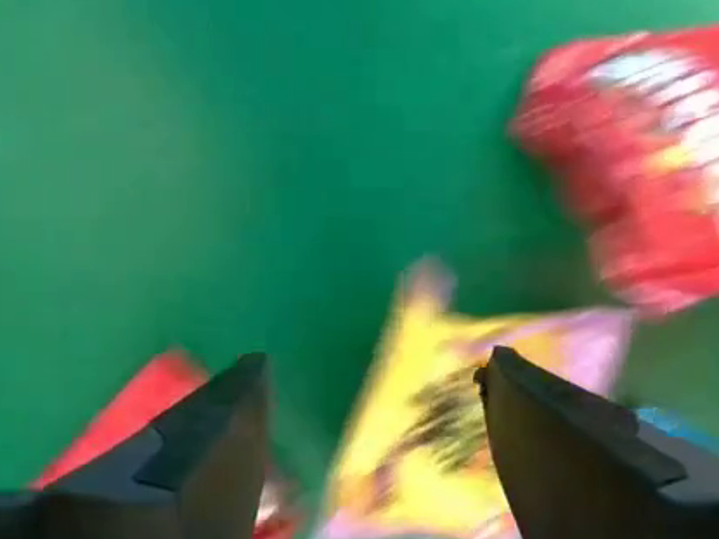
Q: Let me know how far beyond the spot at pixel x=137, y=503 the spot at pixel x=671, y=203 sits along the viewing direction. Tell me briefly.
A: The gap is 7.7 centimetres.
Q: Distance of the spot at pixel x=295, y=149 from the lens? Tell me briefly.
A: Roughly 15.1 centimetres.
Q: From where this photo was taken, how far away is the spot at pixel x=492, y=512? Tell me briefly.
A: Roughly 14.7 centimetres.
Q: Along the viewing direction, how far away is the spot at pixel x=624, y=16? Tell me briefly.
A: 15.7 centimetres or so.
Q: What depth would a depth sensor at the camera report for the spot at pixel x=139, y=170? Tell me briefly.
A: I'd say 14.6 centimetres.
Q: How far from the camera would you say the spot at pixel x=378, y=203 is? Tell me briefly.
A: It's roughly 15.4 centimetres from the lens.
